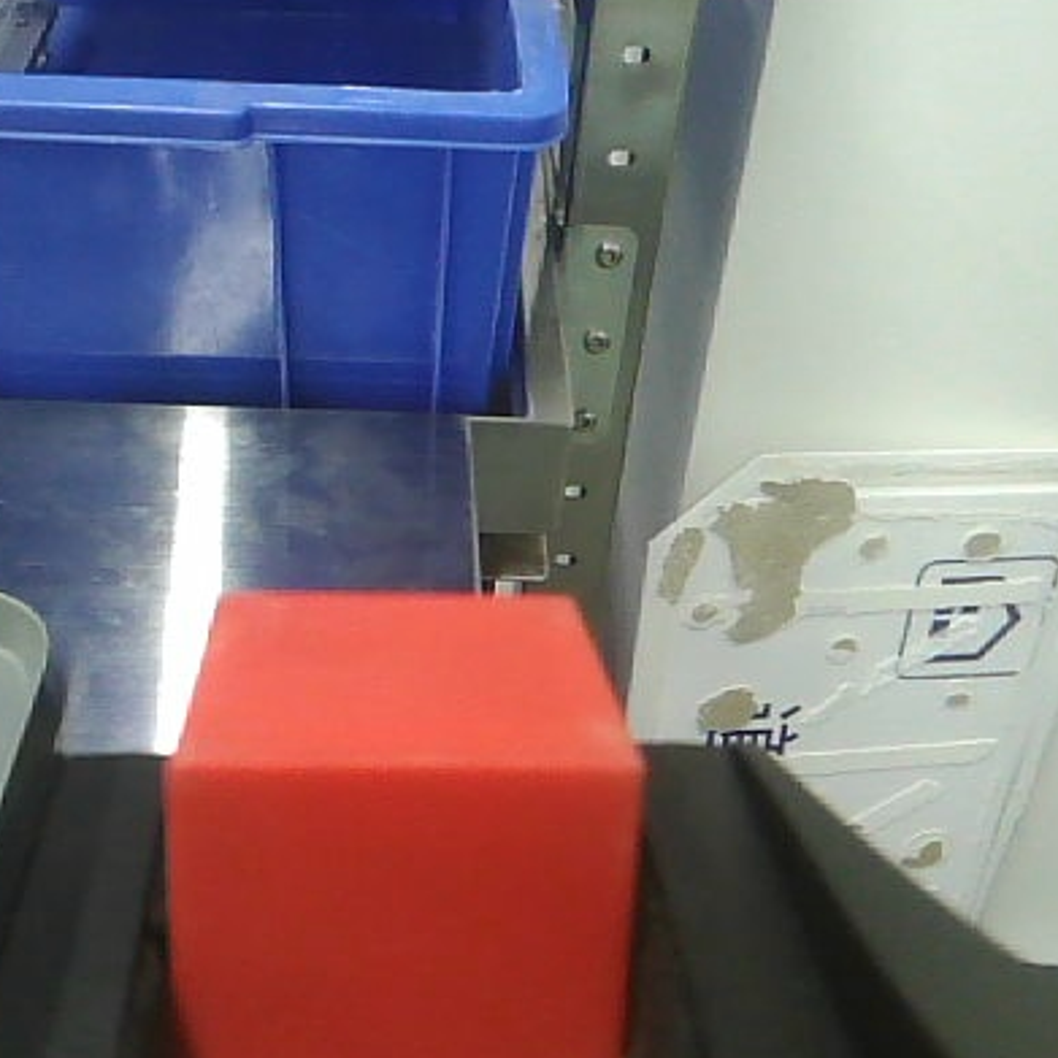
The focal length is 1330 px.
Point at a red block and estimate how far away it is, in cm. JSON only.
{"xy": [407, 772], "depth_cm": 8.6}
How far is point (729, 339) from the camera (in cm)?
78.0
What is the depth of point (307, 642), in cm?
10.5
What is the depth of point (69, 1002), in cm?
7.7
